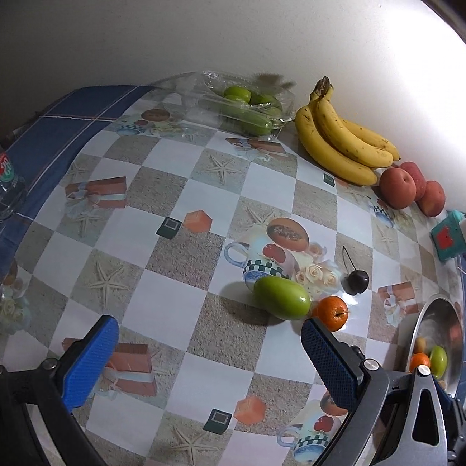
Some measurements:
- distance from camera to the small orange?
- Depth: 0.181 m.
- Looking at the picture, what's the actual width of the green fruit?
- About 0.035 m, judging by the image.
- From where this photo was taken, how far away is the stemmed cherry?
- About 0.209 m.
